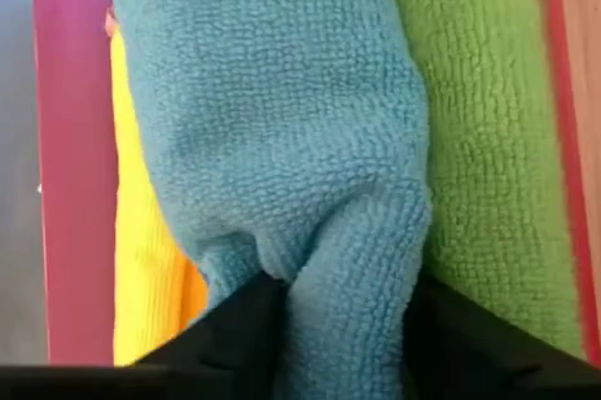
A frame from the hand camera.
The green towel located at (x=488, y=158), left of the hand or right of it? Right
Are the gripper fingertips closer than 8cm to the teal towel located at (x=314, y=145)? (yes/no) Yes
